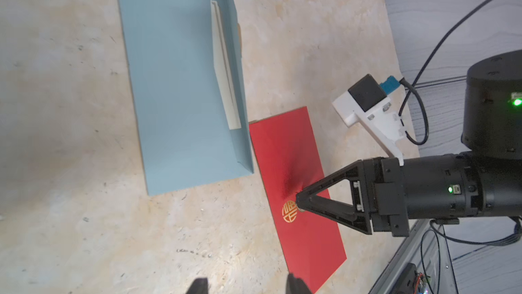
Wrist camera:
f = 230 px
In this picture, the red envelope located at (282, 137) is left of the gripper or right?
Right.
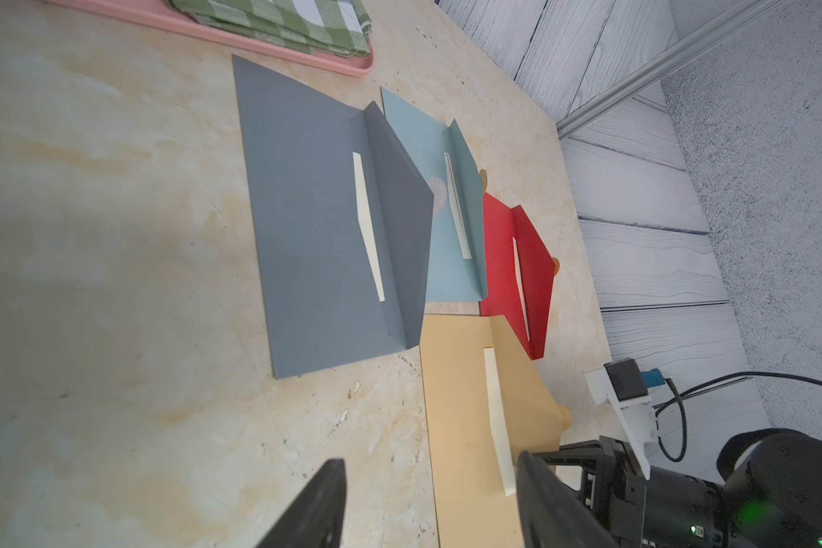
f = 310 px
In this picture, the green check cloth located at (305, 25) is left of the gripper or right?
Left.
